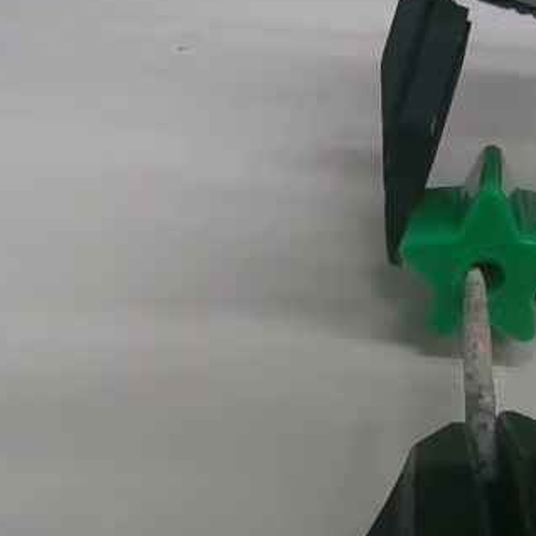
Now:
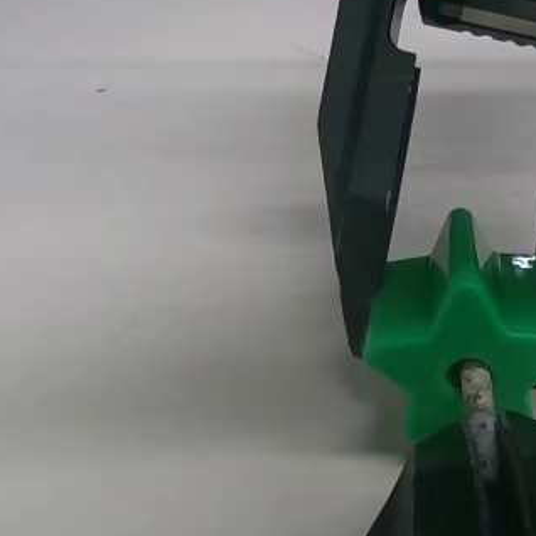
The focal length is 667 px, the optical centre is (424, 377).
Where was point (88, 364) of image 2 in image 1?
[161, 250]
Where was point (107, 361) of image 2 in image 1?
[177, 250]
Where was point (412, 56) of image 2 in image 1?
[465, 10]
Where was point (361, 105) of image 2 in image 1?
[422, 39]
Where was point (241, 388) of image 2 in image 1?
[292, 281]
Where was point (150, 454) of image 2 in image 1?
[212, 320]
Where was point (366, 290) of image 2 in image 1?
[410, 196]
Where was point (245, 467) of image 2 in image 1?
[291, 337]
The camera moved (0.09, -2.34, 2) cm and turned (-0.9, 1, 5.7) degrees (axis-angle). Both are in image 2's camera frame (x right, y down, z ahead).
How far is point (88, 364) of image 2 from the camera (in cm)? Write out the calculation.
Match in image 1: (161, 250)
Lens distortion: small
With the camera's turn undone = (161, 250) rotated by (0.9, -1, -5.7) degrees = (135, 266)
Parallax in y = 266 - 364 = -98 px
Pixels from centre = 266 - 377 = -111 px
Depth = (focal length · move down - pixels from centre · move ahead) / parallax = (667 · (-2.34) - (-111) · 2) / (-98) = (-1560.78 - (-222)) / (-98) = -1338.78 / (-98) = 13.7 cm
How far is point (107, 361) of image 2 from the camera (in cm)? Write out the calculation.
Match in image 1: (177, 250)
Lens distortion: small
With the camera's turn undone = (177, 250) rotated by (0.9, -1, -5.7) degrees = (151, 264)
Parallax in y = 264 - 361 = -97 px
Pixels from centre = 264 - 377 = -113 px
Depth = (focal length · move down - pixels from centre · move ahead) / parallax = (667 · (-2.34) - (-113) · 2) / (-97) = (-1560.78 - (-226)) / (-97) = -1334.78 / (-97) = 13.8 cm
